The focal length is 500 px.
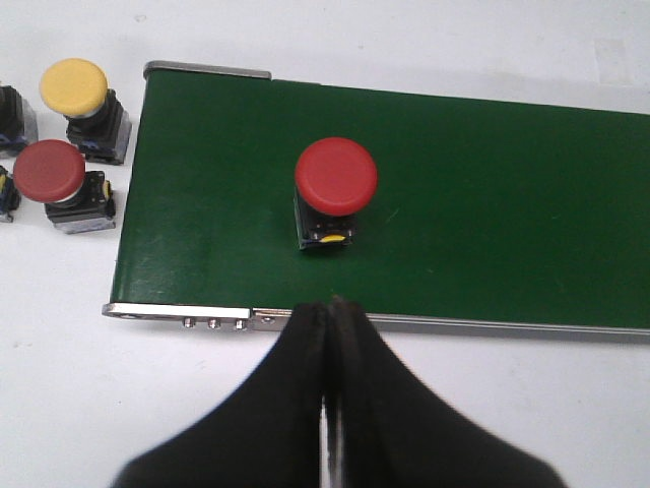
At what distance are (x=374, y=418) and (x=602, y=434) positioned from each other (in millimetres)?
355

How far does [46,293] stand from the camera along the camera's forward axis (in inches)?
13.15

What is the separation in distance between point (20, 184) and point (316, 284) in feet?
0.567

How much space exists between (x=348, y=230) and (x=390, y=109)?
0.102m

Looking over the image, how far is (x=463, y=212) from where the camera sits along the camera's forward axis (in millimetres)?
312

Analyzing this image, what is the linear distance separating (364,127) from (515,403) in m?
0.217

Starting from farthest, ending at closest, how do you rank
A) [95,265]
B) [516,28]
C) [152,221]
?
1. [516,28]
2. [95,265]
3. [152,221]

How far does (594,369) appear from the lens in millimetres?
362

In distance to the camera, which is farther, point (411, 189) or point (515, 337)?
point (515, 337)

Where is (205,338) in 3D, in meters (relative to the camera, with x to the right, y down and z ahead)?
(-0.081, 0.079, 0.338)

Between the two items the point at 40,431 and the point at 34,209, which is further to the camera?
the point at 34,209

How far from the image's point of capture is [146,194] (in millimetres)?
291

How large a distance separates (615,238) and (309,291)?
0.650 ft

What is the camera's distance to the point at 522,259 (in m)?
0.306

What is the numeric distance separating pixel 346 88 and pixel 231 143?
85 millimetres

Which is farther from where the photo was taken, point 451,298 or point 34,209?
point 34,209

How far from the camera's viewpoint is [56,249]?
0.343m

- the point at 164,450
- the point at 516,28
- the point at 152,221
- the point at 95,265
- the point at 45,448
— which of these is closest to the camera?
the point at 164,450

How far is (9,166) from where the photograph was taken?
1.164 ft

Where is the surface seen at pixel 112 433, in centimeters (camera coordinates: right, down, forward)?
(-13.3, 13.2, 31.4)

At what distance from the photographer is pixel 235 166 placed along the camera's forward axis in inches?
11.95

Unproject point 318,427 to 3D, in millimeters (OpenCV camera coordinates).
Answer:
(-1, 37, 90)

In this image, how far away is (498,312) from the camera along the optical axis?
294 millimetres
